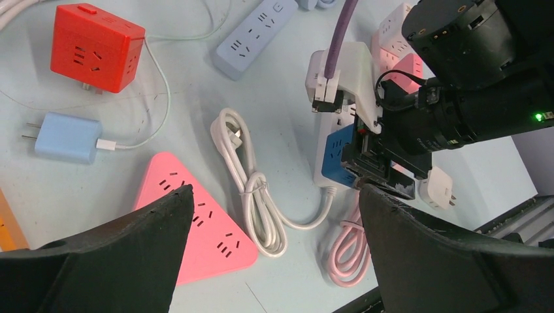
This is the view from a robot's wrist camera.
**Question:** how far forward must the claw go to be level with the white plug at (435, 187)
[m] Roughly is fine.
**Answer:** About 0.18 meters.

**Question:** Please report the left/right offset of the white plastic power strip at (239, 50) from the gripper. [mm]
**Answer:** Left: 49 millimeters.

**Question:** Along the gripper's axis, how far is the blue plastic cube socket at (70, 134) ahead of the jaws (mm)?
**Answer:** About 102 millimeters.

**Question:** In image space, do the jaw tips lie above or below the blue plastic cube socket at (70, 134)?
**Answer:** Below.

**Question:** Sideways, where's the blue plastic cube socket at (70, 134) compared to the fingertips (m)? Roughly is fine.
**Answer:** Left: 0.19 meters.

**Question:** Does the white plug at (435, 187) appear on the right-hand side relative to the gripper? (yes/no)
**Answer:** Yes.

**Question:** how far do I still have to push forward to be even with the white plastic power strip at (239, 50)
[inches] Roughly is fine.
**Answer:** About 10 inches.

